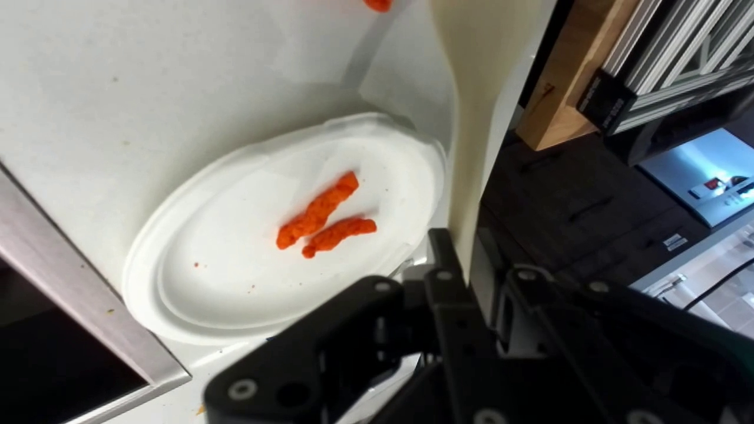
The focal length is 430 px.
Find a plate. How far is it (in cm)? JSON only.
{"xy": [218, 259], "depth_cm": 19.0}
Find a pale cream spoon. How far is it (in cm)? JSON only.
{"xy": [471, 118], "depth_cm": 14.9}
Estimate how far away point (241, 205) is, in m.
0.171
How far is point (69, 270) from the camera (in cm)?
15.3
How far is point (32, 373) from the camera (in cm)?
24.3
